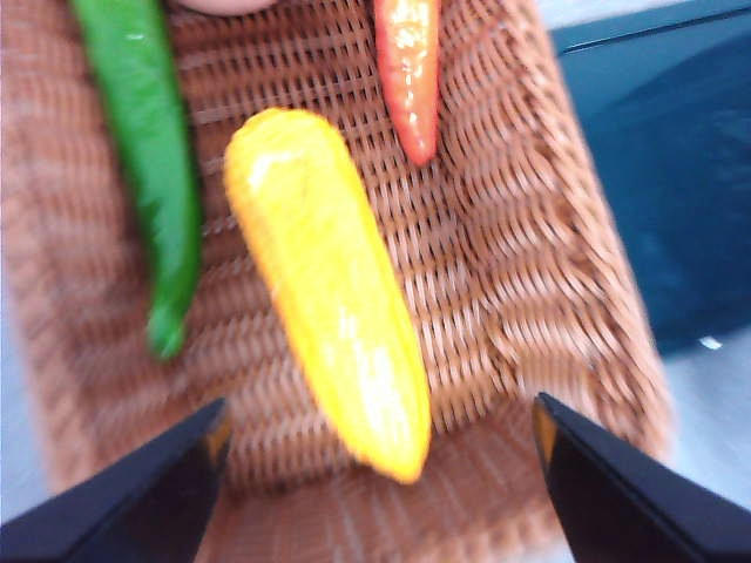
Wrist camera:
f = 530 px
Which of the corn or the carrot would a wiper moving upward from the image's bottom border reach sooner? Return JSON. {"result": "the corn"}
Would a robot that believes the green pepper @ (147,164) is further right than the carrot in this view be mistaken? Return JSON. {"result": "yes"}
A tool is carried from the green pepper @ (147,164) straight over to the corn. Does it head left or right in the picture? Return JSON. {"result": "right"}
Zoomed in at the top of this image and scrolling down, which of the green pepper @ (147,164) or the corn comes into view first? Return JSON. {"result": "the green pepper"}
